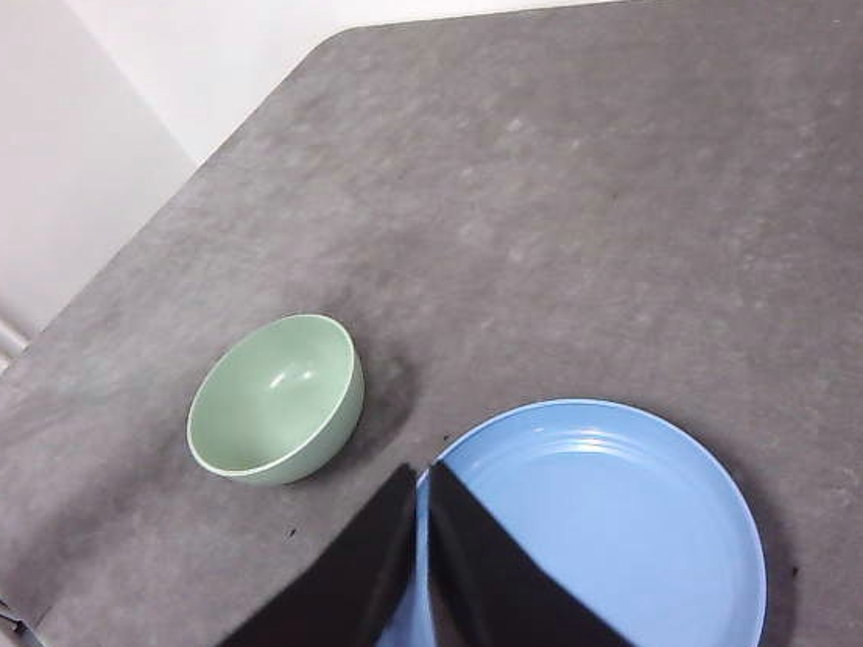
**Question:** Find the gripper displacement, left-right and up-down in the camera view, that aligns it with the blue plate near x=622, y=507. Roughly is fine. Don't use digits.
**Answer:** eleven centimetres to the right / seventeen centimetres down

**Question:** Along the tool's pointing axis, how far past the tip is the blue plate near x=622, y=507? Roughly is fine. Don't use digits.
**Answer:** twenty-two centimetres

